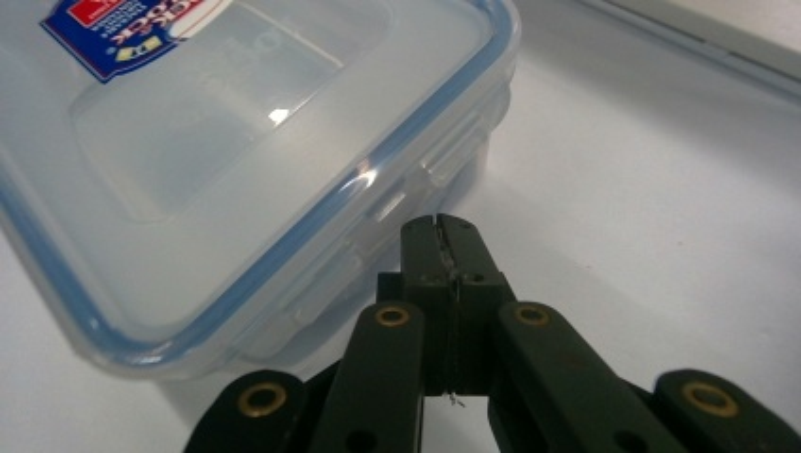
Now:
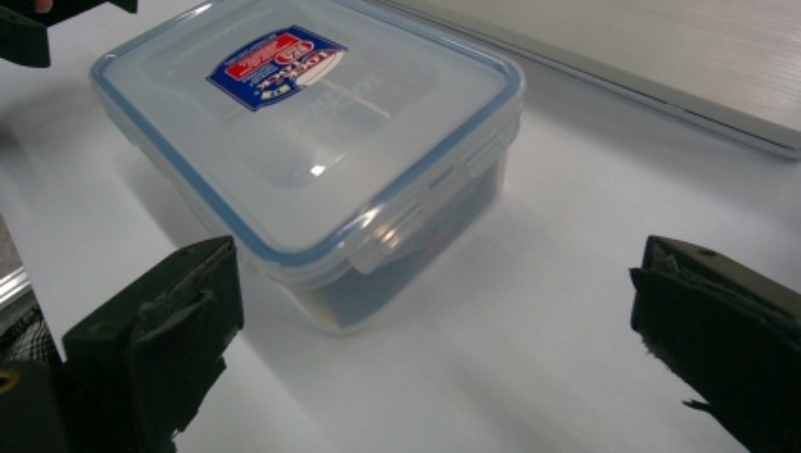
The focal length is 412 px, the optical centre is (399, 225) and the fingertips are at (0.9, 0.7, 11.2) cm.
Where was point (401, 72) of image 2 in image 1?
[330, 14]
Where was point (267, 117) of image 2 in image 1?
[124, 95]
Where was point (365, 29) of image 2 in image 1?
out of view
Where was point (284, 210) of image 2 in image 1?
[141, 262]
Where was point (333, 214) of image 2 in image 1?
[215, 267]
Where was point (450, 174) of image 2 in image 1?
[400, 190]
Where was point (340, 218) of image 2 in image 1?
[226, 275]
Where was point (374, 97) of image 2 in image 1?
[288, 58]
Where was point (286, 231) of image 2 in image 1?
[143, 297]
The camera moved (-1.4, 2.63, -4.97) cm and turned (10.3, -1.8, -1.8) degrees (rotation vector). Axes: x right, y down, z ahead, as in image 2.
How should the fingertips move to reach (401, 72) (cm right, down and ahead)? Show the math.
Same point in image 1: (330, 14)
Lens distortion: small
Without the rotation = (330, 14) rotated by (-10.3, 1.8, 1.8) degrees = (353, 99)
Shift in x = 353 − 401 = -48 px
Pixels from centre = 353 − 399 = -46 px
Depth = (focal length × move right − pixels from centre × move ahead) ÷ shift = (412 × (-1.4) − (-46) × (-4.97)) ÷ (-48) = (-576.8 − 228.62) ÷ (-48) = -805.42 ÷ (-48) = 16.8 cm
Right of the camera = (x − centre x) × depth ÷ focal length = (401 − 399) × 16.8 ÷ 412 = 0.1 cm
Down from the camera = (y − centre y) × depth ÷ focal length = (72 − 225) × 16.8 ÷ 412 = -6.2 cm
Offset = (right, down, depth) − fingertips = (0.1, -6.2, 16.8) − (0.9, 0.7, 11.2) = (-0.8, -6.9, 5.6) cm
Between the fingers? no
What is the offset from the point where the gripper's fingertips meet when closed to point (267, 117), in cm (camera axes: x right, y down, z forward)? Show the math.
Same point in image 1: (124, 95)
Lens distortion: small
Without the rotation = (124, 95) rotated by (-10.3, 1.8, 1.8) degrees = (156, 167)
Shift in x = 156 − 267 = -111 px
Pixels from centre = 156 − 399 = -243 px
Depth = (focal length × move right − pixels from centre × move ahead) ÷ shift = (412 × (-1.4) − (-243) × (-4.97)) ÷ (-111) = (-576.8 − 1207.71) ÷ (-111) = -1784.51 ÷ (-111) = 16.1 cm
Right of the camera = (x − centre x) × depth ÷ focal length = (267 − 399) × 16.1 ÷ 412 = -5.2 cm
Down from the camera = (y − centre y) × depth ÷ focal length = (117 − 225) × 16.1 ÷ 412 = -4.2 cm
Offset = (right, down, depth) − fingertips = (-5.2, -4.2, 16.1) − (0.9, 0.7, 11.2) = (-6.1, -4.9, 4.9) cm
Between the fingers? no
